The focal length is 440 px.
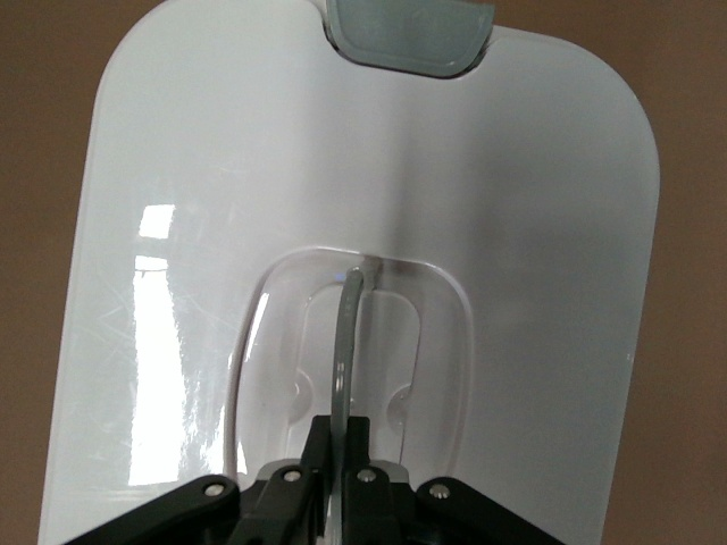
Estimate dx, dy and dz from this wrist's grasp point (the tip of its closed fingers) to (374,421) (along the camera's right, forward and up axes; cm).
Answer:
(1.3, 1.8, 0.2)

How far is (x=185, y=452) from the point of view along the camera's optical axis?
0.586ft

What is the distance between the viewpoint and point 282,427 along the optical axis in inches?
7.18

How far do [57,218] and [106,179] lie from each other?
0.19 m

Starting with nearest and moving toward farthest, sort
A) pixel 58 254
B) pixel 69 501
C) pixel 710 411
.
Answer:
pixel 69 501 → pixel 58 254 → pixel 710 411

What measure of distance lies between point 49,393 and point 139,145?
0.24 metres

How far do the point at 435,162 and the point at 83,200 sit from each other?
0.461 feet

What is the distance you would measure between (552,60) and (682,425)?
0.31 m

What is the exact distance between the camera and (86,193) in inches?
6.70

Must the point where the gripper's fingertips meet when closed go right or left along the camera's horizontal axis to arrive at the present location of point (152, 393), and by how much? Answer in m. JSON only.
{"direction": "left", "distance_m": 0.076}

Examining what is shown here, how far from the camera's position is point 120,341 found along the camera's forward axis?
0.568 feet

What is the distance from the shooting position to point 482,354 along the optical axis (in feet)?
0.60

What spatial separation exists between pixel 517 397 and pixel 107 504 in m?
0.17

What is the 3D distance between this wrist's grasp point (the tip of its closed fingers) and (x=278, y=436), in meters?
0.03

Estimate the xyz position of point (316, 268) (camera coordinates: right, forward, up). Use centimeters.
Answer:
(-2.1, 18.3, 0.4)

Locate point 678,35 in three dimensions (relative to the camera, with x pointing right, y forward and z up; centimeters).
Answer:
(22.7, 31.9, 17.6)

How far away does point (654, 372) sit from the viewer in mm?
333

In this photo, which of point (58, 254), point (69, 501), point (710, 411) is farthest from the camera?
point (710, 411)

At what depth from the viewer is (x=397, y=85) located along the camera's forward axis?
17.9cm

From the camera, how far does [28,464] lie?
32.1 centimetres

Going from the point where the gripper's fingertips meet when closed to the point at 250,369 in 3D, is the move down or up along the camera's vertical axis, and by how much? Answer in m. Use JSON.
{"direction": "up", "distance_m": 0.024}

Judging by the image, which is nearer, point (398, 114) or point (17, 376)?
point (398, 114)

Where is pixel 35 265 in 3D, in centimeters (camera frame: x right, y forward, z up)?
(-23.9, 31.5, 0.9)

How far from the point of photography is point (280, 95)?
177mm

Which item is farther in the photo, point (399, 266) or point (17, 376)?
point (17, 376)

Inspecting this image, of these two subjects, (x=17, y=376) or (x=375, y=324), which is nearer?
(x=375, y=324)

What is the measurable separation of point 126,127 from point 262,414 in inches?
5.02
